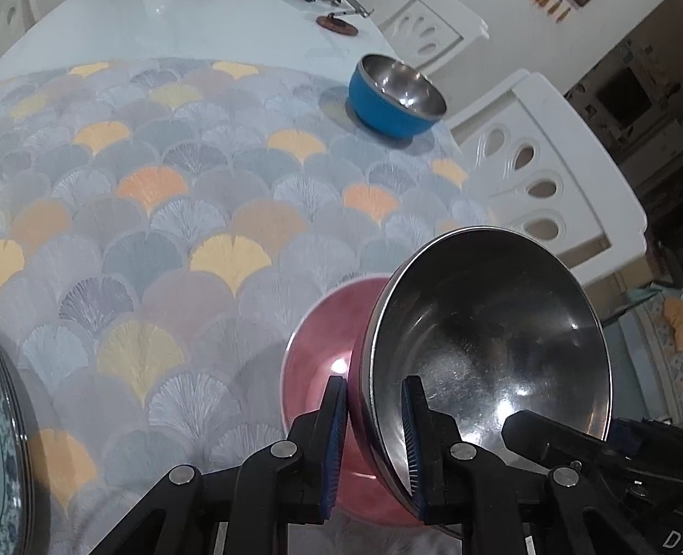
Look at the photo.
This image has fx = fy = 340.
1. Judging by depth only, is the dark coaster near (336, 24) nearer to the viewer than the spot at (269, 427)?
No
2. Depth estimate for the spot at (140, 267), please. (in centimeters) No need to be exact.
20 cm
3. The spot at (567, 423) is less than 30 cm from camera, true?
Yes
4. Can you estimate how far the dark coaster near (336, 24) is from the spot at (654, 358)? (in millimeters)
1903 mm
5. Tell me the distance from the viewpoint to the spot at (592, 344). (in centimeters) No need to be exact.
13 cm
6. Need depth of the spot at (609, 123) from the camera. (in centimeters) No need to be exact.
293 cm
